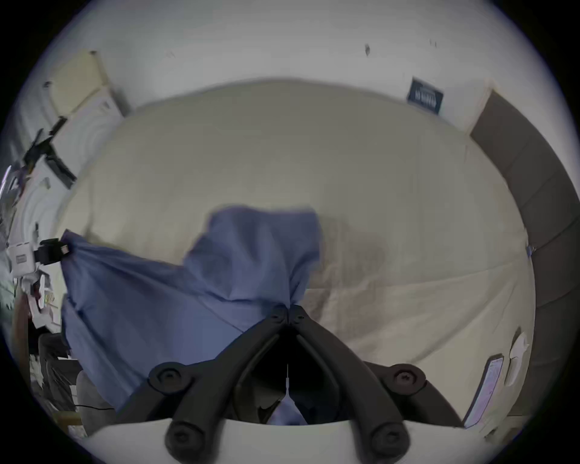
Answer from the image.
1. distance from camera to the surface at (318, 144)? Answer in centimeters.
31.9 centimeters.
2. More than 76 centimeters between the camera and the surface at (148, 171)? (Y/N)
N.
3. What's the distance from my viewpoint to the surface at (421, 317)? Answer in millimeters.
172 millimeters.
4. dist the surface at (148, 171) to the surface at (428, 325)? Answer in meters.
0.624 meters.
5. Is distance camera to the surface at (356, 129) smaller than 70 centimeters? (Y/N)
Y.
